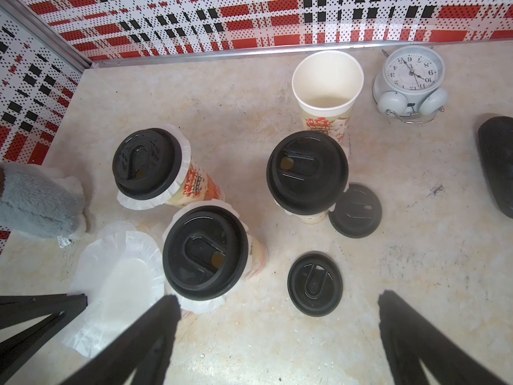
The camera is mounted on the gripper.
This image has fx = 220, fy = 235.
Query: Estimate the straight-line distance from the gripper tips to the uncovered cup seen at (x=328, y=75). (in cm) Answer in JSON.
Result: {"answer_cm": 30.6}
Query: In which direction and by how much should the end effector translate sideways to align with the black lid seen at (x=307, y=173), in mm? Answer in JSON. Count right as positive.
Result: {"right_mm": 31}
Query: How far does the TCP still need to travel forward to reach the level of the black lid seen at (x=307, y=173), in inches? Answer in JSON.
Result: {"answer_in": 5.8}
